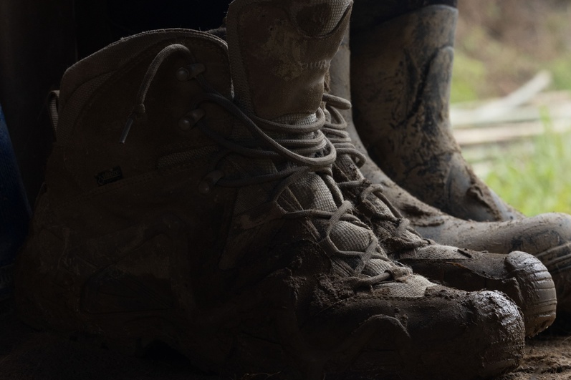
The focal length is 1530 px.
Q1. In this picture, how far from the camera is the hiking boot laces at 294,169, in cm? Number only.
A1. 93.8

Q2. Distance between the tan hiking boot at 236,215 and the hiking boot laces at 294,169 please
In cm, please. Number only.
A2. 4.6

Q3. What's the range from the camera to the tan hiking boot at 236,215, in cm? Number only.
A3. 92.1

Q4. I'm checking: the surface at 135,310 further than 200 cm from the camera? (yes/no)
A4. No

Q5. Depth of the surface at 87,130 from the viewer, in cm? Number only.
A5. 94.6

Q6. Please tell me the depth of the surface at 325,242 as seen from the camera. In cm, please. Number only.
A6. 91.4

Q7. How far does the camera sit from the surface at 489,280, in cm? Number only.
A7. 95.9

